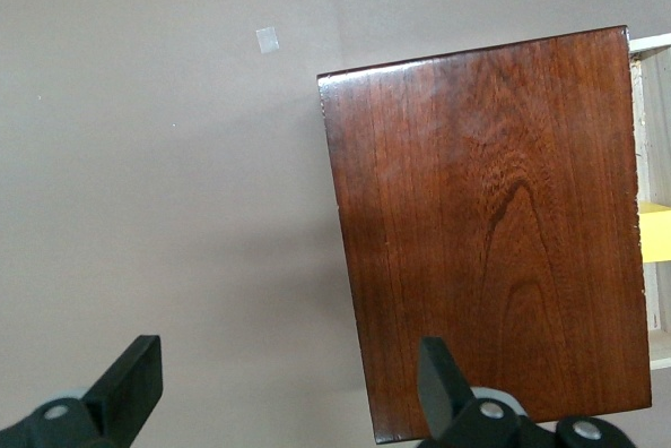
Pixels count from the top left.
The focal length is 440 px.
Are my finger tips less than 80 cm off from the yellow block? yes
